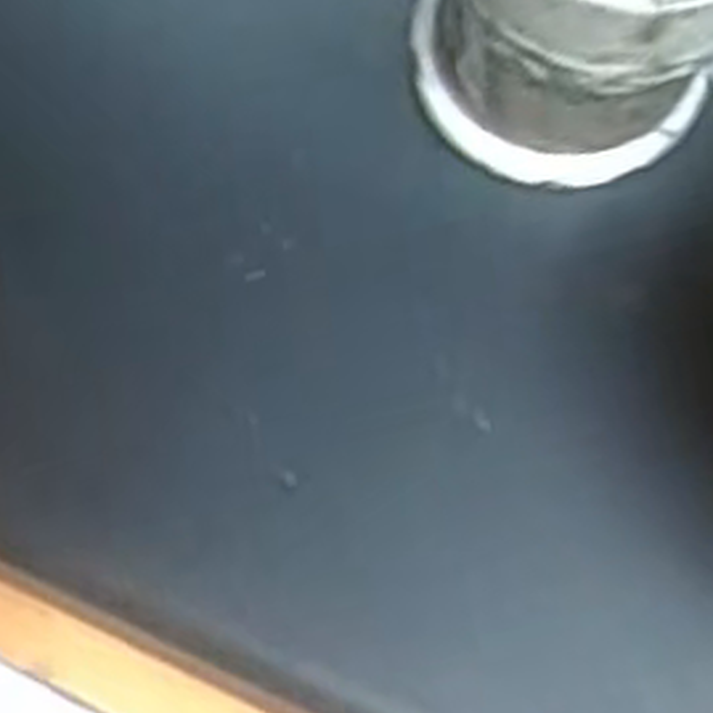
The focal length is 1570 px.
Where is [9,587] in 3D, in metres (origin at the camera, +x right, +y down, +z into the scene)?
(-0.043, 0.028, 0.190)

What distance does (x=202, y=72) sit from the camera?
197 mm

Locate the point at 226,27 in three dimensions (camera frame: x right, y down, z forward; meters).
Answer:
(-0.016, -0.041, 0.197)

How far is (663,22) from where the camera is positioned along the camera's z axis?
0.152 meters

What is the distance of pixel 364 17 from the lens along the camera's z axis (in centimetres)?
19.5

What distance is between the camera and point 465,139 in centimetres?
18.8

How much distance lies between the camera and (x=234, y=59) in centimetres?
19.7

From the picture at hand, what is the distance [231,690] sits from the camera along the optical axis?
0.190 m

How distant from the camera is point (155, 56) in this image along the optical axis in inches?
7.78

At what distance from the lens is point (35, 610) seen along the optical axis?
0.623 feet

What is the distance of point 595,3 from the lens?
0.492 feet
